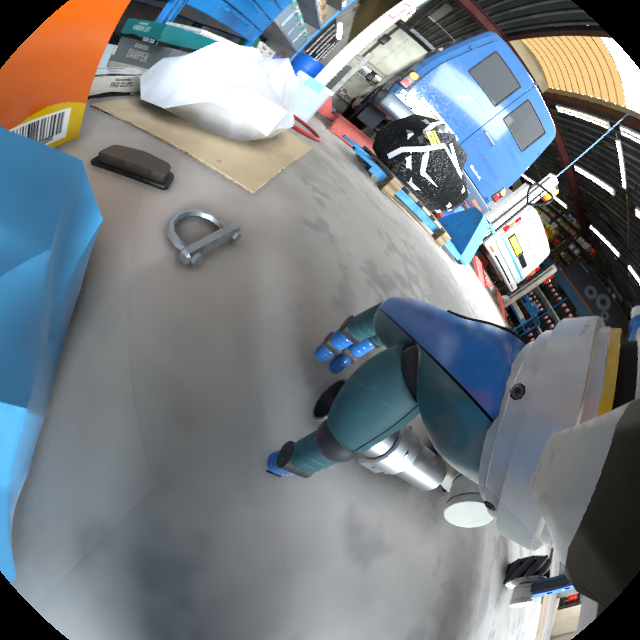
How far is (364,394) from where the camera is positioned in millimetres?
84

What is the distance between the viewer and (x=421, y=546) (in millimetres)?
177

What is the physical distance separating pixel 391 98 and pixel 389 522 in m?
2.798

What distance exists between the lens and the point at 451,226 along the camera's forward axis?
70.44 inches

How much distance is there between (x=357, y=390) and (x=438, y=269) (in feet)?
3.457

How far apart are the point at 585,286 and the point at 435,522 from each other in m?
8.747

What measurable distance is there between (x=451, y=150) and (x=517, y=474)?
62.21 inches

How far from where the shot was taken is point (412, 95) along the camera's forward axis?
1.567 metres

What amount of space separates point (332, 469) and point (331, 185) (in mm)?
654

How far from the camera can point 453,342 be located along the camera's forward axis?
6.6cm

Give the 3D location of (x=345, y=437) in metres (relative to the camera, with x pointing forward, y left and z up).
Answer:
(0.088, -0.010, -0.046)

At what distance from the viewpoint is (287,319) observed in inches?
9.43

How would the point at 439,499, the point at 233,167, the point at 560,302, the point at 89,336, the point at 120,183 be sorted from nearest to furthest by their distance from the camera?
the point at 89,336
the point at 120,183
the point at 439,499
the point at 233,167
the point at 560,302

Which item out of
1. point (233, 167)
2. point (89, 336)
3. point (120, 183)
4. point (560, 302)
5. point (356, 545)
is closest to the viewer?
point (89, 336)

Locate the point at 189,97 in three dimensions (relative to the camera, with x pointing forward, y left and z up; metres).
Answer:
(0.256, 0.227, 0.388)

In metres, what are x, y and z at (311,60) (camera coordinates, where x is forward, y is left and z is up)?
(2.014, 0.117, 3.584)

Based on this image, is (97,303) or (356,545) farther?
(356,545)

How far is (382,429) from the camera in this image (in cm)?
8.2

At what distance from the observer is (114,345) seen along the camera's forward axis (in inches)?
4.77

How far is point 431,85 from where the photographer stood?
143.7 centimetres

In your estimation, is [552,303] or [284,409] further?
[552,303]

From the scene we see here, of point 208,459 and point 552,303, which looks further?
point 552,303

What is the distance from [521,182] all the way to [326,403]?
1449.4 cm
